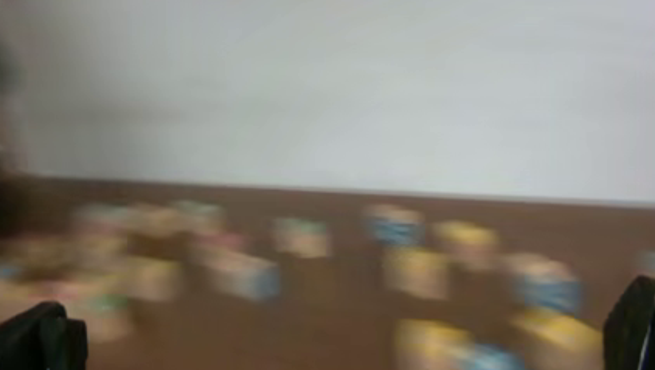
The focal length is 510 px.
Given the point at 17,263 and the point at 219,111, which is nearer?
the point at 17,263

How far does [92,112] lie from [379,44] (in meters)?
0.561

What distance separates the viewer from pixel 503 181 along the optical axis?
62.8 centimetres

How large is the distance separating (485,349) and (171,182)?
654 millimetres

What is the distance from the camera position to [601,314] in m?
0.418

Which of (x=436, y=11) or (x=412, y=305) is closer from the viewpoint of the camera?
(x=412, y=305)

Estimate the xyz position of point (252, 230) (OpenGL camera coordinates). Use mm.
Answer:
(-97, -58, -650)

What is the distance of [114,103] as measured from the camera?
86.0 cm

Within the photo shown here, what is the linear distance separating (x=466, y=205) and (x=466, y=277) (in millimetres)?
159

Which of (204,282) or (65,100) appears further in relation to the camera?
(65,100)

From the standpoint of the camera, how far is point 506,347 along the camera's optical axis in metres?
0.399

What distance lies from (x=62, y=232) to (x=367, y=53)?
1.667 feet

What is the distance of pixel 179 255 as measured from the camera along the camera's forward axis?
2.016 ft

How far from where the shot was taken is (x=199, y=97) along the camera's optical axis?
0.775 meters

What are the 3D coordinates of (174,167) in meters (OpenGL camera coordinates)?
(-0.261, 0.031, -0.857)

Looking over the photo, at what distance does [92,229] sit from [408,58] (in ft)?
1.554

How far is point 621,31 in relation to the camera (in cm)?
51.1

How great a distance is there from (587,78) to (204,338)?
475 millimetres

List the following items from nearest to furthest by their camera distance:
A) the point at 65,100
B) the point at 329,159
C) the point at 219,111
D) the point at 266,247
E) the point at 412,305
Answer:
the point at 412,305 < the point at 266,247 < the point at 329,159 < the point at 219,111 < the point at 65,100

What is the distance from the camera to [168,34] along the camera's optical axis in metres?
0.754

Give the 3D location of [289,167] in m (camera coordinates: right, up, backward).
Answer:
(-0.057, 0.028, -0.755)

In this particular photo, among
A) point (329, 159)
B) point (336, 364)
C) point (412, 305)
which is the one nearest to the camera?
point (336, 364)

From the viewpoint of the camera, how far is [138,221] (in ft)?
2.309
